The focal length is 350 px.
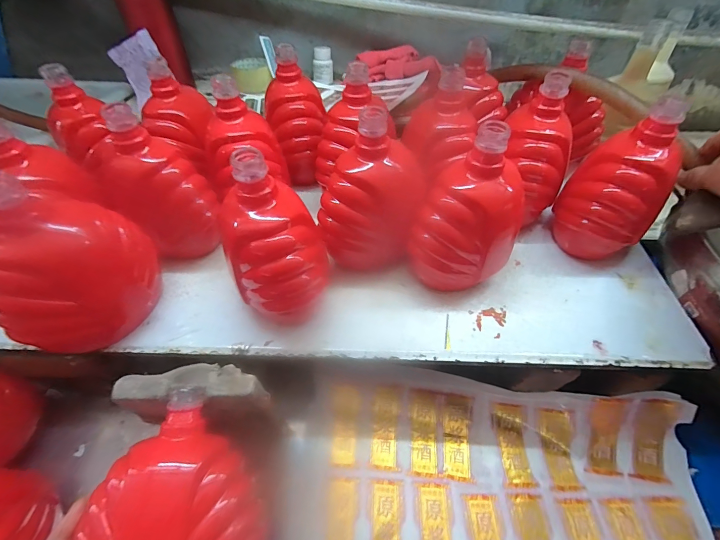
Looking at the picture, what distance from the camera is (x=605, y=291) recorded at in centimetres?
37.6

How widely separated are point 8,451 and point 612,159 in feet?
2.39

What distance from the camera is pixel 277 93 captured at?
44.4cm

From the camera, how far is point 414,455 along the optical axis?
39.2 cm

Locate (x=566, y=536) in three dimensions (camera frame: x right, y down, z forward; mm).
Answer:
(206, 266, 345)

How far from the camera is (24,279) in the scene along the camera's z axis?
0.29 m

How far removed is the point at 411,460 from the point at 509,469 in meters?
0.11

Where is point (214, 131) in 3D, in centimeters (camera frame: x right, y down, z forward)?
(-16.1, -15.2, 38.2)

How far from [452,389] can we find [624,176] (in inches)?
11.50

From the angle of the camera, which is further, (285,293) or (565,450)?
(565,450)

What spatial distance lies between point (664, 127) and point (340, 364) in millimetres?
412

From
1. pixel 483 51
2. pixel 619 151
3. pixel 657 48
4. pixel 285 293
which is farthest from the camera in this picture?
pixel 657 48

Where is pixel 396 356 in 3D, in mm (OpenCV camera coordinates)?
(35, 83, 331)

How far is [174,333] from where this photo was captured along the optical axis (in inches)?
14.21

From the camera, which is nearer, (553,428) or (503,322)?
(503,322)

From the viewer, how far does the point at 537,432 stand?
0.40 metres

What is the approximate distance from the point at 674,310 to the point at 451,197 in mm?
269

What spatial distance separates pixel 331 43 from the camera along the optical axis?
70.7 cm

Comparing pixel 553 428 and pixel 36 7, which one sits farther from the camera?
pixel 36 7

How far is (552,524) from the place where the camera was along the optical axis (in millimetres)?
351

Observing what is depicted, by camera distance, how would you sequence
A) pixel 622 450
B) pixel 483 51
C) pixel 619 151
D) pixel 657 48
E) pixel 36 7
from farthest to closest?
pixel 36 7 → pixel 657 48 → pixel 483 51 → pixel 622 450 → pixel 619 151

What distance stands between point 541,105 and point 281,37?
56.9cm

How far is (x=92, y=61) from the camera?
816mm
